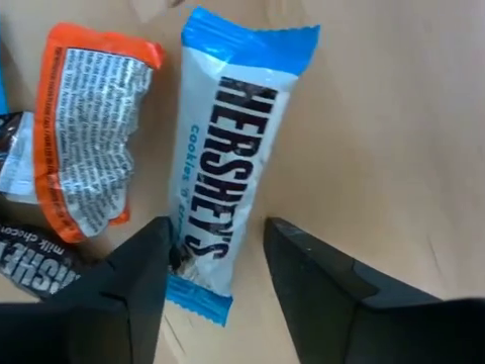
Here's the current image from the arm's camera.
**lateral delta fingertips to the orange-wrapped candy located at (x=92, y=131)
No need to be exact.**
It comes to 4 centimetres to the left.

